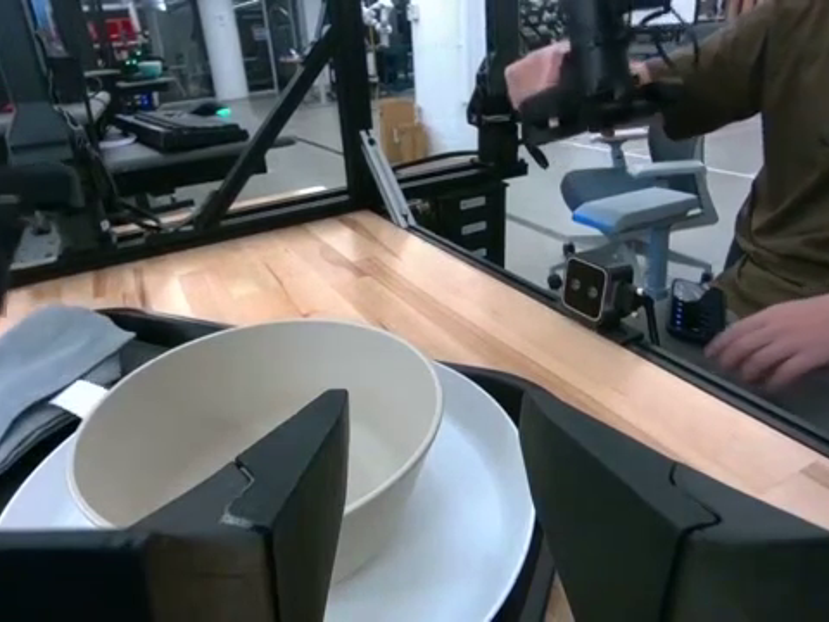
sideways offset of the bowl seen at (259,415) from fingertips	Left by 9 cm
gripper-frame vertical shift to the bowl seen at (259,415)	Down by 11 cm
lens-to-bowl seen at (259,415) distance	33 cm
